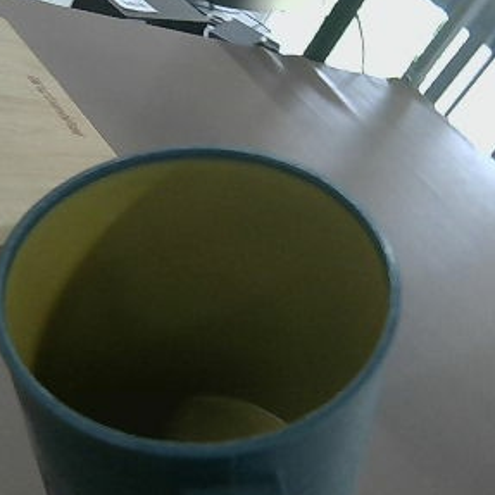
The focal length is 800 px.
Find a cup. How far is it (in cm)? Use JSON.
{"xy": [195, 304], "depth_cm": 20.1}
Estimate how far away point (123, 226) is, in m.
0.18
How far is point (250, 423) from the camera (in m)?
0.21
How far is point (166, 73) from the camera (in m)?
0.82
